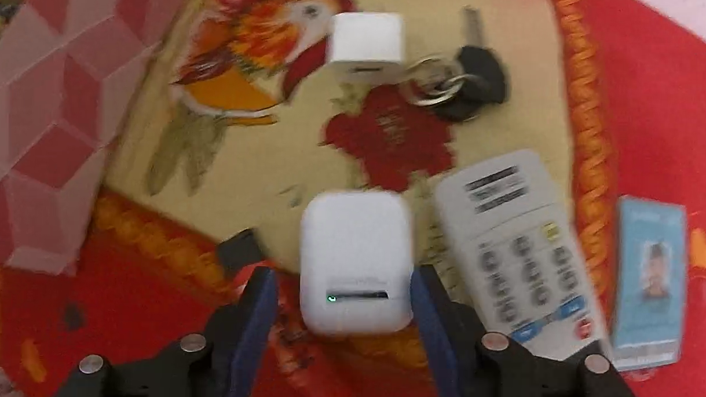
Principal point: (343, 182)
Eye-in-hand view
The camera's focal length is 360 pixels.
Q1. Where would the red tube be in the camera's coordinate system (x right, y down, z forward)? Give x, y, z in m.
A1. (-0.012, 0.073, 0.130)

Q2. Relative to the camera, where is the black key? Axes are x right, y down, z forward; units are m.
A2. (0.061, -0.049, 0.157)

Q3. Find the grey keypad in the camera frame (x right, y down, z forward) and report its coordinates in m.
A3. (0.070, 0.028, 0.129)

